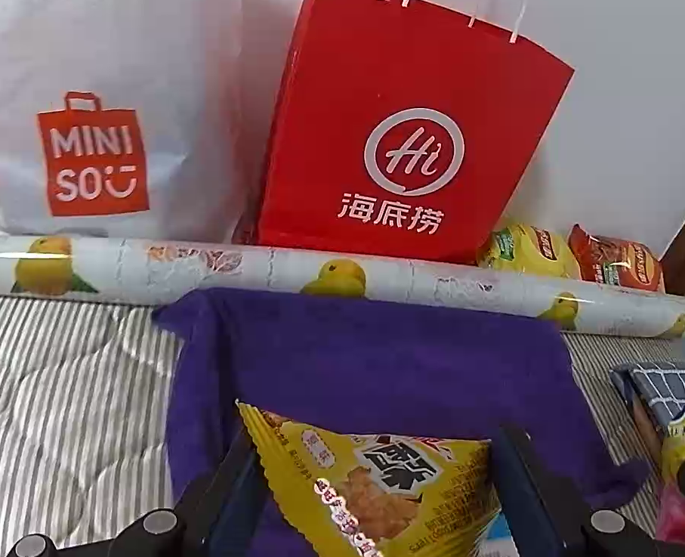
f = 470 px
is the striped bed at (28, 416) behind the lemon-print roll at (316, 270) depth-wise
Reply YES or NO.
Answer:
NO
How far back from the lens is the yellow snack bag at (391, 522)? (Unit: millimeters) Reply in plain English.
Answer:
The range from the camera to the yellow snack bag at (391, 522) is 89 mm.
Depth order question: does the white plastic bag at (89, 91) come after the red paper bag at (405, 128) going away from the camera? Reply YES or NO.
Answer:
NO
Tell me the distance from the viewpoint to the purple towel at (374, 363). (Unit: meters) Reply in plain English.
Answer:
The distance between the lens and the purple towel at (374, 363) is 0.394 m.
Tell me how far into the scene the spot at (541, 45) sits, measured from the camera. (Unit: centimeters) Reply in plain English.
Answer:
From the lens, the spot at (541, 45) is about 43.5 cm away.
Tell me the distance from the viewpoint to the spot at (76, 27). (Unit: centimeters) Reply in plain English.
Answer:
Looking through the camera, the spot at (76, 27) is about 23.0 cm away.
